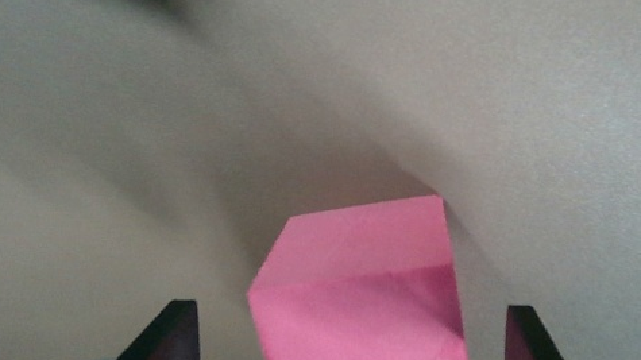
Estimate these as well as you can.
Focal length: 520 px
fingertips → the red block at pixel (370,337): 0.018m
